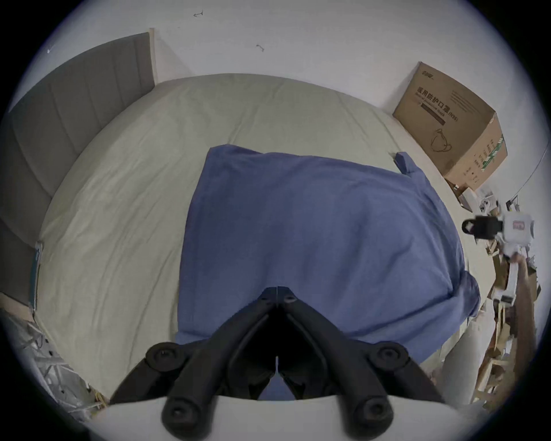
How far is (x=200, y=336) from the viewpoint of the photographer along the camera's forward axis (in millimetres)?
128

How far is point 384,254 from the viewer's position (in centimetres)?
21.4

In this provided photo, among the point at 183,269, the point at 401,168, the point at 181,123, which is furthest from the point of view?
the point at 401,168

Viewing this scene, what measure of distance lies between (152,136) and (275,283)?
0.392 metres

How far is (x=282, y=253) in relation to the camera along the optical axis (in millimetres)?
191

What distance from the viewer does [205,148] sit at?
26.1 centimetres

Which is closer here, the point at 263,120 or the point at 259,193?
the point at 259,193

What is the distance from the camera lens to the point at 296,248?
19.7cm

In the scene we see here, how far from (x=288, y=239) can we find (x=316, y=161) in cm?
17.1

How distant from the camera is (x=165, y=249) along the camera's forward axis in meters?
0.166

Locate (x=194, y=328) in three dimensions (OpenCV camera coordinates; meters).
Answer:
(-0.084, 0.111, 0.131)

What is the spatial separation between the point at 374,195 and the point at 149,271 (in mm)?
374

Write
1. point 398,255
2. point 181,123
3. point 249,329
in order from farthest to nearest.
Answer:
point 181,123, point 398,255, point 249,329

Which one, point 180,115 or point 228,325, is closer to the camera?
point 228,325

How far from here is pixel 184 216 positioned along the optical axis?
0.191 m

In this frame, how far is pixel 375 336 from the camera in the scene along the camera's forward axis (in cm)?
14.6

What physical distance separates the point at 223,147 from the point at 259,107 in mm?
219

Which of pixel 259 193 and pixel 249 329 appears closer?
pixel 249 329

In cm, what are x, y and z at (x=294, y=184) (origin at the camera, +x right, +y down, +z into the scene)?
(2.9, -5.7, 24.7)

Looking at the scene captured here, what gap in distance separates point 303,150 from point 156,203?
0.894ft

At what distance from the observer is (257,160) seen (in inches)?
10.28

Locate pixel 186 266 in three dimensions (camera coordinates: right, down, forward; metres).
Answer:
(-0.100, 0.051, 0.162)

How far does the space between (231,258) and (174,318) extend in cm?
9.7
